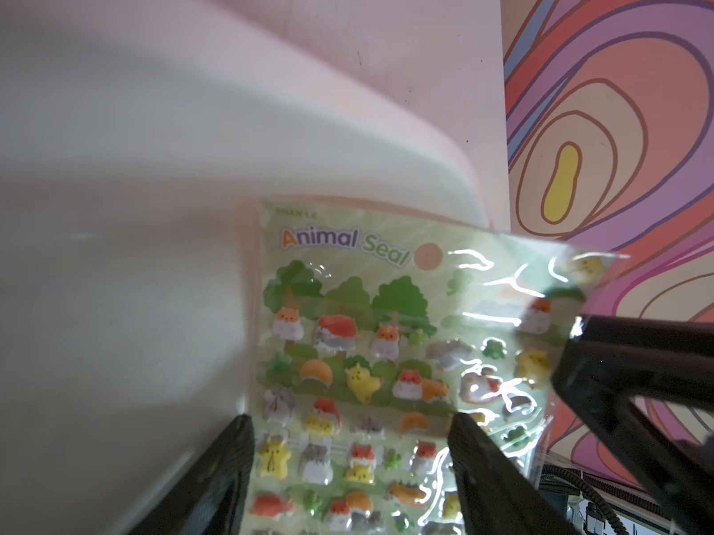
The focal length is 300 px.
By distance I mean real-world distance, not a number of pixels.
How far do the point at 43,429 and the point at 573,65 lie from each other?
0.45 m

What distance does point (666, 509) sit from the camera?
0.292 feet

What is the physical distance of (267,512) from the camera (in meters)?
0.10

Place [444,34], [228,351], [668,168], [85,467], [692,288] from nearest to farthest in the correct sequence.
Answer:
[85,467]
[228,351]
[444,34]
[668,168]
[692,288]

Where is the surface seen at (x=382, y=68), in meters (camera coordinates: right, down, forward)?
(0.012, -0.089, 0.143)

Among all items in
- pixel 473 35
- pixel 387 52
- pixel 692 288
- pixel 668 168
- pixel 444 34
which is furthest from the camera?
pixel 692 288

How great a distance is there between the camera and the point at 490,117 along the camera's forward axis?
277mm

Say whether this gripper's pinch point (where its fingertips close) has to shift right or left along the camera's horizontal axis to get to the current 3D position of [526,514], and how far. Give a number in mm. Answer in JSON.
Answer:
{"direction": "right", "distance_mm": 36}

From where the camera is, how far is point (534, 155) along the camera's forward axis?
374 mm

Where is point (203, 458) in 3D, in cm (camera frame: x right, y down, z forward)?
(-3.8, 4.4, 7.3)

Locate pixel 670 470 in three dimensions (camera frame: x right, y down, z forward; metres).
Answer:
(0.089, 0.054, 0.088)

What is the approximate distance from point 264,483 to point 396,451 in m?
0.04

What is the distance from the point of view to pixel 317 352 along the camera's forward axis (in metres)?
0.10

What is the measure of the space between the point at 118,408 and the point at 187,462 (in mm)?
27

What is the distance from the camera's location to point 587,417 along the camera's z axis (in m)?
0.10

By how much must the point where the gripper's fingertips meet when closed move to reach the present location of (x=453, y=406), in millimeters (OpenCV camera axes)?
(34, -7, 4)

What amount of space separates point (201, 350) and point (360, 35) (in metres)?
0.13

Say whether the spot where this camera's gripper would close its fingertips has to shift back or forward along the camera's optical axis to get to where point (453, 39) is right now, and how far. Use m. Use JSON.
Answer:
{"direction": "forward", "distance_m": 0.108}

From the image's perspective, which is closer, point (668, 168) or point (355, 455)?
point (355, 455)

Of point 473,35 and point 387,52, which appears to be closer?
point 387,52

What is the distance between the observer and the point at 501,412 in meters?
0.10

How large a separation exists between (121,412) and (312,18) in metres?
0.13

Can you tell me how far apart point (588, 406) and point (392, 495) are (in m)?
0.07

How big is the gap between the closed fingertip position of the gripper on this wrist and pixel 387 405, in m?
0.01

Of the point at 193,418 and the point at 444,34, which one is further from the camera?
the point at 444,34

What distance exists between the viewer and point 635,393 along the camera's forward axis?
90mm

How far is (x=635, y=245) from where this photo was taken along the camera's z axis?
13.91 inches
